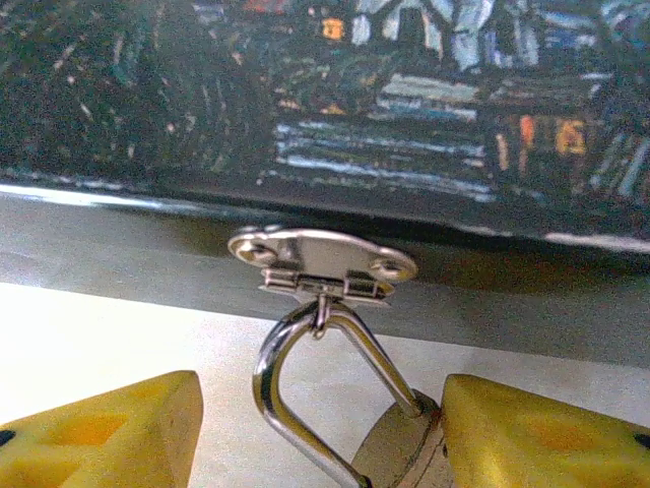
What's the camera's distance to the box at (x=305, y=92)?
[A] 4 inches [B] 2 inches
[B] 2 inches
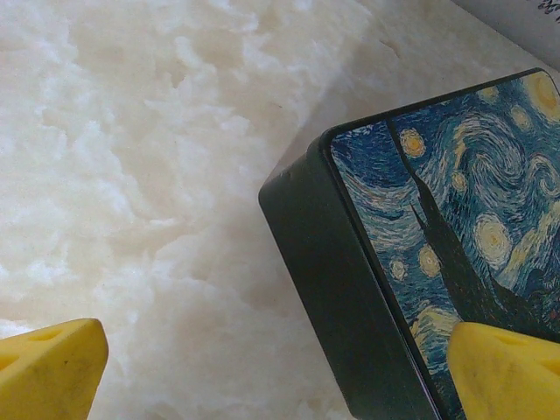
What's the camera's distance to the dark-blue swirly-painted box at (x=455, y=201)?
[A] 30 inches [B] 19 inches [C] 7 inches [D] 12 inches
[C] 7 inches
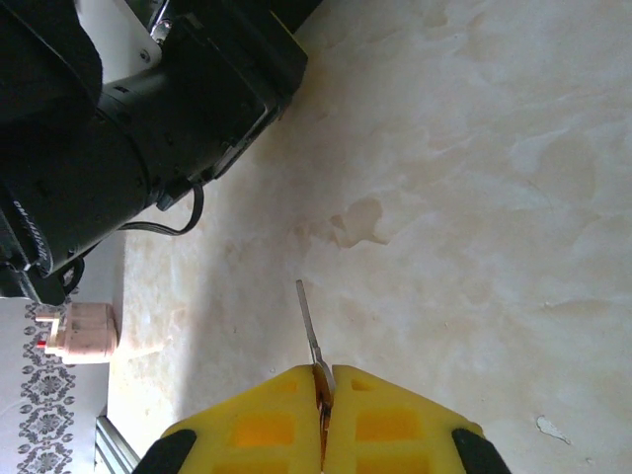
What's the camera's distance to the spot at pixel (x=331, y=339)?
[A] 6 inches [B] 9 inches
[B] 9 inches
